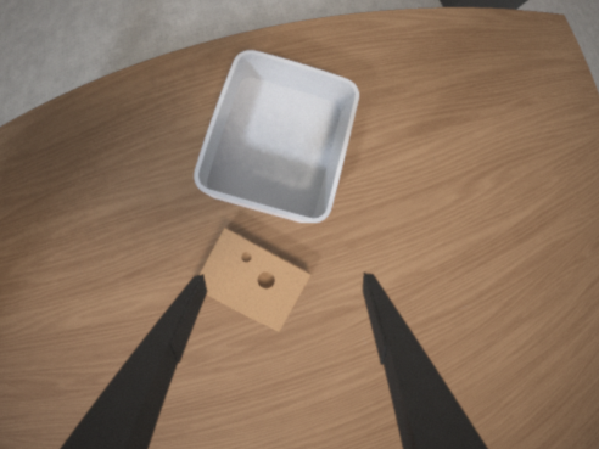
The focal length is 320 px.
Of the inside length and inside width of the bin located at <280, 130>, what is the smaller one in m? 0.078
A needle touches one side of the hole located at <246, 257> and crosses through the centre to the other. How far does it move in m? 0.007
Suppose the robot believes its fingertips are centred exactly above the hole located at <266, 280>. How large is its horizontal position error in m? 0.013
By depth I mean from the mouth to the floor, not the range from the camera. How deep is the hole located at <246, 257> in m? 0.004
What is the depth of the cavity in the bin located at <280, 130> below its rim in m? 0.036
